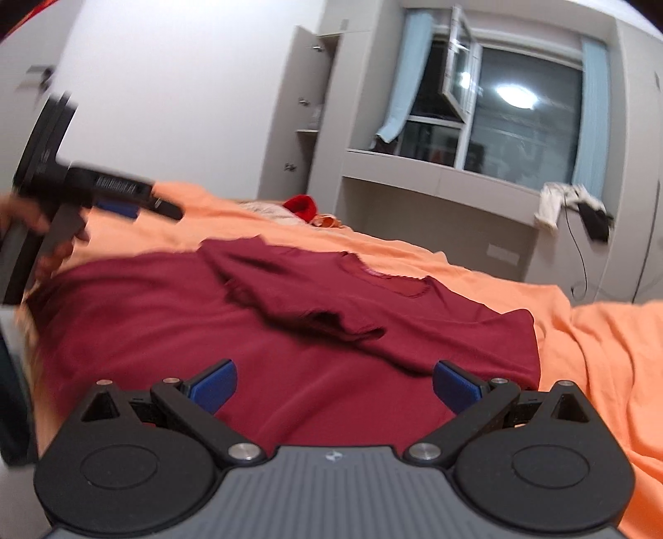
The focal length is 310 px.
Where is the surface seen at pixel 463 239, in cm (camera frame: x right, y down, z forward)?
(99.4, -40.2, 225.2)

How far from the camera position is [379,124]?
2.246 meters

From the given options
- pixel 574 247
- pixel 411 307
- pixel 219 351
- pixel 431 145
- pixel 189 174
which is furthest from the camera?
pixel 431 145

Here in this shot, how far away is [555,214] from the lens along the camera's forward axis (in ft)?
4.485

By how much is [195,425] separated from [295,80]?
263.1 cm

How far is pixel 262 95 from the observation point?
189.3 centimetres

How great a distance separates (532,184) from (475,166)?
1.764 ft

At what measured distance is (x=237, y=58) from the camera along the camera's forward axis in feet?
5.213

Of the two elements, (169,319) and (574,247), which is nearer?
(169,319)

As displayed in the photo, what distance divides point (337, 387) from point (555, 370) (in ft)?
0.973

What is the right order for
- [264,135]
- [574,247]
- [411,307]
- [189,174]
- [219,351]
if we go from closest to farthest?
1. [219,351]
2. [411,307]
3. [574,247]
4. [189,174]
5. [264,135]

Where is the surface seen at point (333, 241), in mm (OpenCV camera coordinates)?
(-7, -120, 747)

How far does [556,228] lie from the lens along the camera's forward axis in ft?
4.514

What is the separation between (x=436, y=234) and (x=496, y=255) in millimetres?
520

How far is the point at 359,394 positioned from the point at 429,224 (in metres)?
2.350

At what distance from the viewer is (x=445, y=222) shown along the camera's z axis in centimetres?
229.4

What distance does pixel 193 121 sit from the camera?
158.4 centimetres

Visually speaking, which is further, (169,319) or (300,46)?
(300,46)

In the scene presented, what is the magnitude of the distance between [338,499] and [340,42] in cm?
273.3

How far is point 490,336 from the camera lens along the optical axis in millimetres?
336

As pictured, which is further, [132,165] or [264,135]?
[264,135]

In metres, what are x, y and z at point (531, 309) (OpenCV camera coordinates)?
(0.383, 0.036, 0.516)

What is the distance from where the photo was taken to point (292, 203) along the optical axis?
5.057 ft
